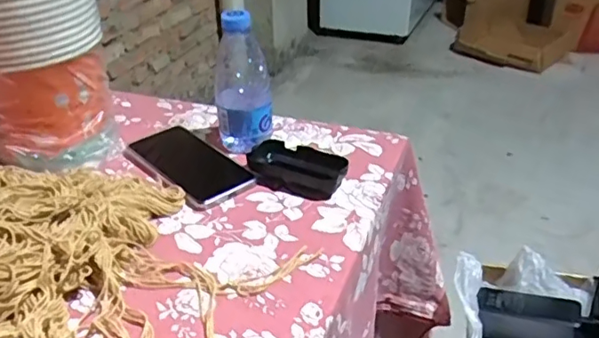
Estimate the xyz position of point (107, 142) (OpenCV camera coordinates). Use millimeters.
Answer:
(-231, -32, 670)

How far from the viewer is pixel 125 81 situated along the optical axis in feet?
6.61

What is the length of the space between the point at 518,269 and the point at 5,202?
0.64 m

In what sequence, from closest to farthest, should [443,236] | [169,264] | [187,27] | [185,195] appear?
[169,264]
[185,195]
[443,236]
[187,27]

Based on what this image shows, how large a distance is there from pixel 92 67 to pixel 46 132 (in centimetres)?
8.9

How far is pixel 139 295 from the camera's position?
0.47 metres

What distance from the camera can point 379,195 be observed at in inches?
23.46

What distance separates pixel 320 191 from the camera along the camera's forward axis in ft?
1.94

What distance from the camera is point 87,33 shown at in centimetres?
61.8

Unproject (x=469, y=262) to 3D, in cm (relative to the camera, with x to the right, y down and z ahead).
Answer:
(24.2, 13.3, 79.3)

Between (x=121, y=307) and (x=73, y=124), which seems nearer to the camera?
(x=121, y=307)

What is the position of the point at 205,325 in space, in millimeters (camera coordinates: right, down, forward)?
(-75, 125, 445)

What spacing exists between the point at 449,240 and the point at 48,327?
144.3 cm

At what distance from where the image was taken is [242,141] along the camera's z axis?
0.69 meters

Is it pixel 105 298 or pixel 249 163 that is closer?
pixel 105 298

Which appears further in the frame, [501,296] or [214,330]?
[501,296]

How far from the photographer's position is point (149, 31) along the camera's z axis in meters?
2.18

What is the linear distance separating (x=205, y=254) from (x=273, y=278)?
0.07 metres

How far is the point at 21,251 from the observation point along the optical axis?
1.507ft

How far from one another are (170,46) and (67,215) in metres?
1.92

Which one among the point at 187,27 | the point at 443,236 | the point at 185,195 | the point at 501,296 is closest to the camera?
the point at 185,195

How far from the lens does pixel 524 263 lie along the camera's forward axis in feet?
2.52

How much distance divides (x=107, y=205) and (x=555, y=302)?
589 mm
